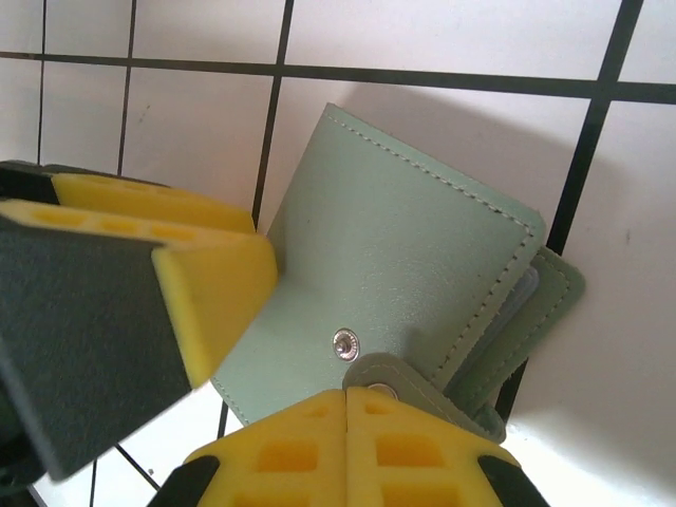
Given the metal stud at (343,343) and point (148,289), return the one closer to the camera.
Closer: point (148,289)
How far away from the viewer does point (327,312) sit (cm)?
Estimated at 11.4cm.
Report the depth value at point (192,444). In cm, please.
Depth: 18.8cm.
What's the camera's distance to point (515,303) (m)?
0.096m, roughly.
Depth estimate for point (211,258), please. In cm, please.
The camera is 9.7cm from point (211,258).
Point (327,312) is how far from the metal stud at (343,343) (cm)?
That's roughly 1.0cm.
